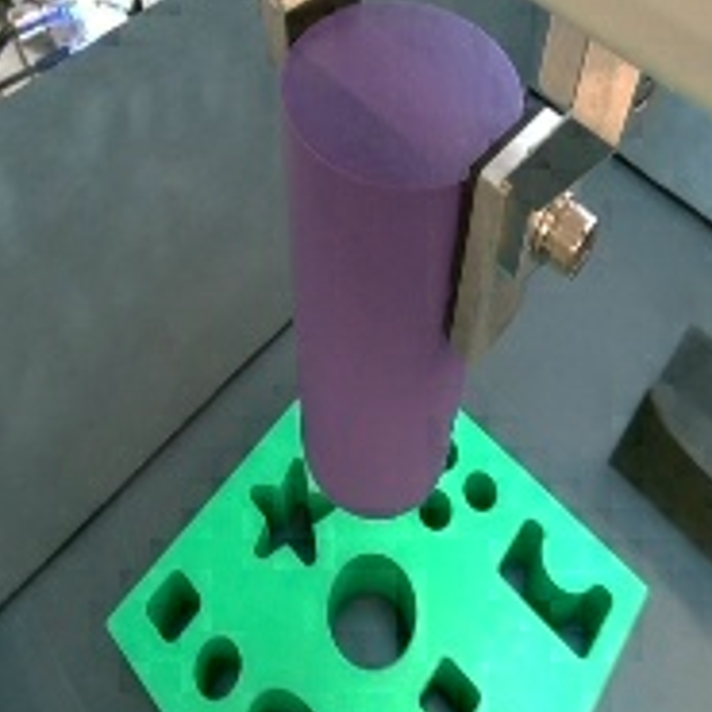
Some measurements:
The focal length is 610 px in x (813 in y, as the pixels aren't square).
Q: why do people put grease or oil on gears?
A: it cuts down friction and wear so the gears run smoothly and last longer.
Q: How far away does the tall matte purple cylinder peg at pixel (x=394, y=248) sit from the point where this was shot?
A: 11.6 cm.
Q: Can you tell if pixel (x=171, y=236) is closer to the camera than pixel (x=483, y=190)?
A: No.
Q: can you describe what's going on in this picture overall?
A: a purple cylinder is held upright between metal gripper fingers. below it is a bright green board with holes of different shapes, including a star and some round ones. it all sits over a dark grayish surface, with a dark block off to the right.
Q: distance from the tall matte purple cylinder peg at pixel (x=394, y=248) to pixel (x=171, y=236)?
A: 36.8 cm.
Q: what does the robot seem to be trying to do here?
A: it looks like it's lining up a peg to put it into a matching hole in a board.
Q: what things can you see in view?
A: purple cylinder, green board with shaped holes, metal gripper fingers, a bolt, dark block
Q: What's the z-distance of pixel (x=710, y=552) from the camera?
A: 42.0 cm.
